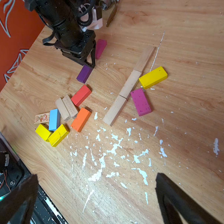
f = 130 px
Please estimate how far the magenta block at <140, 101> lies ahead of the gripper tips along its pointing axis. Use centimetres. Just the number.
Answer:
21.3
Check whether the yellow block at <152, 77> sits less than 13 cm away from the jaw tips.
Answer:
no
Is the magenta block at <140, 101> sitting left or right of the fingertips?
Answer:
right
